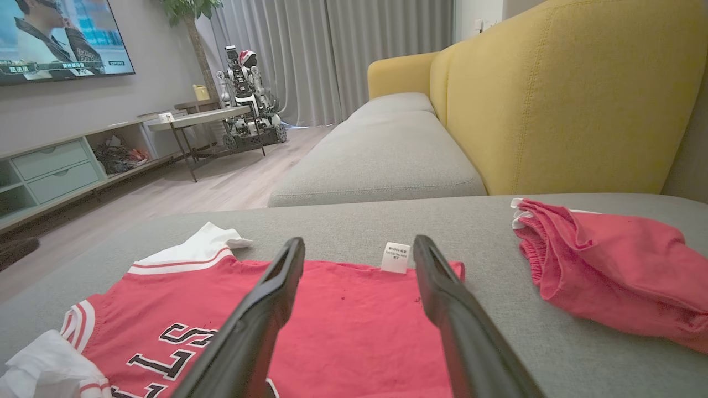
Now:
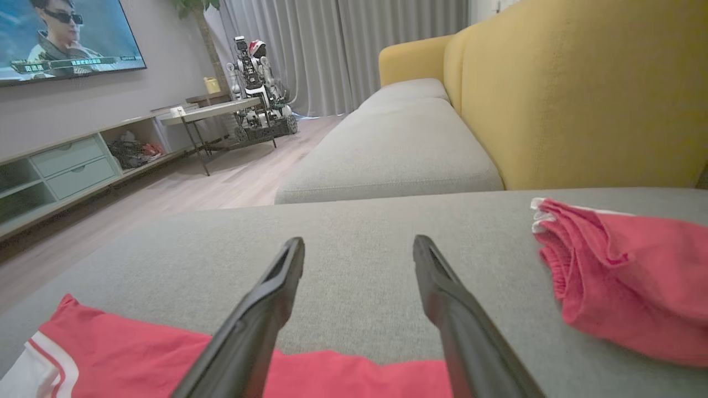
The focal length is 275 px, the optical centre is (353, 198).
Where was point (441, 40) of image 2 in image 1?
[428, 56]
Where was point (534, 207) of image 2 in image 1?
[514, 206]
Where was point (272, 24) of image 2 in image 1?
[263, 35]
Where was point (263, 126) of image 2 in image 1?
[252, 134]
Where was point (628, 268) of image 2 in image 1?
[593, 252]
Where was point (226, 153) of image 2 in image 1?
[214, 160]
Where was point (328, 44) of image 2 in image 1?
[319, 56]
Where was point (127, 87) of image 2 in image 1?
[114, 92]
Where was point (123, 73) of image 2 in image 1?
[111, 78]
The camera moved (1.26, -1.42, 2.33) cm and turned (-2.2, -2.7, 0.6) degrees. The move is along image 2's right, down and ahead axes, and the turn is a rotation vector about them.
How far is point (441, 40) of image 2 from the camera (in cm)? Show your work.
Match in image 1: (428, 56)
Lens distortion: small
Without the rotation = (428, 56) rotated by (2.2, 2.7, -0.6) degrees = (442, 39)
Disparity in x = 442 - 441 = 1 px, too small to triangulate
Depth by eye ~ 231.4 cm
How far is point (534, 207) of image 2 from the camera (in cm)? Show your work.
Match in image 1: (514, 206)
Lens distortion: small
Without the rotation = (514, 206) rotated by (2.2, 2.7, -0.6) degrees = (532, 194)
Disparity in y = 194 - 207 = -13 px
Pixels from centre = 194 - 198 = -4 px
Depth = (focal length * move down - pixels from centre * move ahead) / disparity = (275 * (-1.42) - (-4) * 2.33) / (-13) = (-390.5 - (-9.32)) / (-13) = -381.18 / (-13) = 29.3 cm
